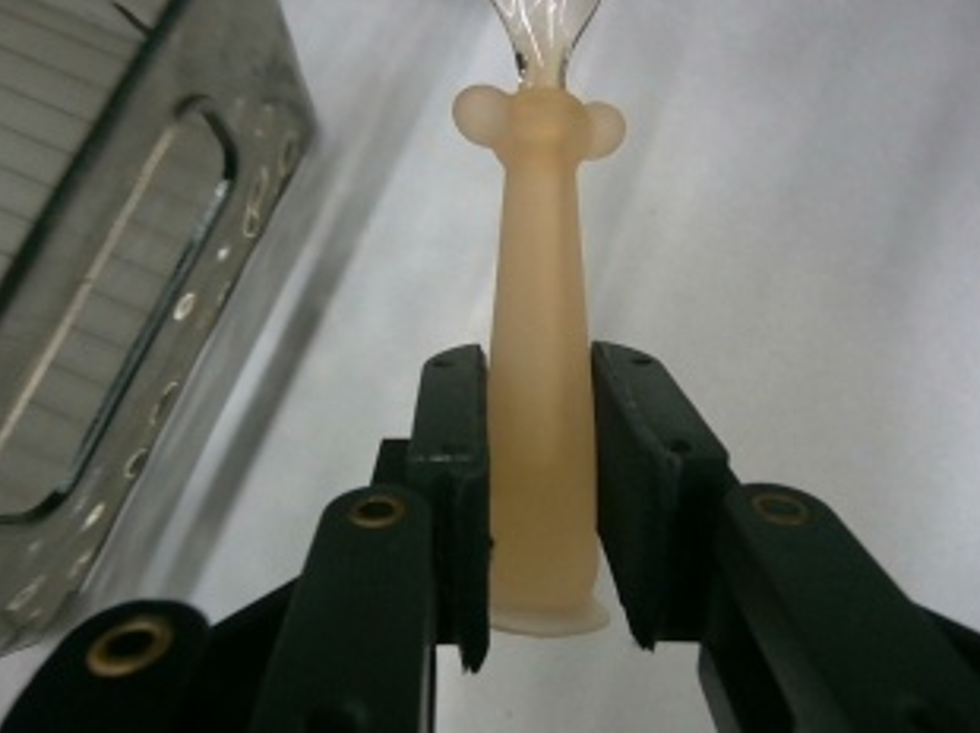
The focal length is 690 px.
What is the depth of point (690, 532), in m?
0.07
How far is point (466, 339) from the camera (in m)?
0.18
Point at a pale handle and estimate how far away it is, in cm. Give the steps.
Pixel: (548, 131)
Edges: (539, 90), (539, 633)
Apparent span = 633 - 90 = 543 px
Real span ≈ 6.7 cm
Depth = focal length × real span / apparent span = 690 × 6.7 / 543 = 8.5 cm
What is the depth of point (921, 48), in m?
0.20
